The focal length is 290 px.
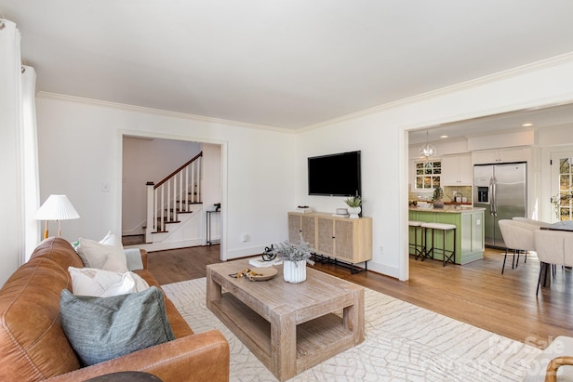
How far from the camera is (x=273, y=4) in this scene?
1836 millimetres

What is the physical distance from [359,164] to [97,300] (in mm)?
3889

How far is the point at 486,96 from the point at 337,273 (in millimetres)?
2854

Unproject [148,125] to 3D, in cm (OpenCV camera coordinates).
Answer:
(-204, -96, 424)

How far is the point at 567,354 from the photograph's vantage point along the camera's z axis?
135 centimetres

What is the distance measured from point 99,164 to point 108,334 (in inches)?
139

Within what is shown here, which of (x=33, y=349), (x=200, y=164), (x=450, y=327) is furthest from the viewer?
(x=200, y=164)

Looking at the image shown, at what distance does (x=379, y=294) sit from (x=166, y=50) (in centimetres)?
332

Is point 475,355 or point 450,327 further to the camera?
point 450,327

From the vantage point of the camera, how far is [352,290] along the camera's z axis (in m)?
2.19

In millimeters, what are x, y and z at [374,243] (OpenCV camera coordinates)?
(1322, 797, 4287)

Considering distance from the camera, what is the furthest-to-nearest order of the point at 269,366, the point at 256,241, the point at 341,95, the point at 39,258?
the point at 256,241 > the point at 341,95 > the point at 269,366 > the point at 39,258

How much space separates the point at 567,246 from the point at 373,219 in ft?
6.96

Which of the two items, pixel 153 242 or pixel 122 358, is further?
pixel 153 242

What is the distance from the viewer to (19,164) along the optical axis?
1.86 metres

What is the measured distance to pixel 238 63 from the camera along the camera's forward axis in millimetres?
2707

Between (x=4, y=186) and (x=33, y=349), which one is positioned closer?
(x=33, y=349)

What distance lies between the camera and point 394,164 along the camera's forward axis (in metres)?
3.97

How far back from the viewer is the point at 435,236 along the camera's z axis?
494cm

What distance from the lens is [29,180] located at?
2482mm

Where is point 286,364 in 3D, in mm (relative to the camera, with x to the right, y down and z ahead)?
(-2, 1117, 1829)

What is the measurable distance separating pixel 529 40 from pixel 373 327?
268 cm

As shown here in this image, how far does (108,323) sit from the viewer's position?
1.08m
